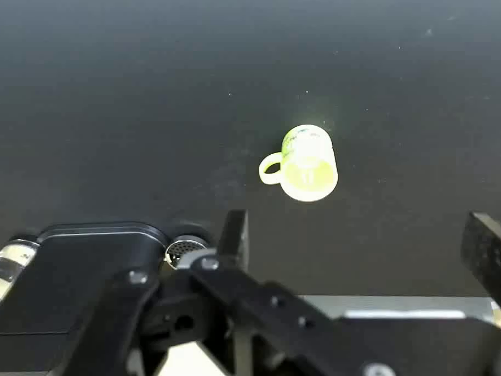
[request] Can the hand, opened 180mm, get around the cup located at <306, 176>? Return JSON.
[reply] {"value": true}
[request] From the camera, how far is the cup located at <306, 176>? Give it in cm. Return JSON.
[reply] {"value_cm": 65.0}
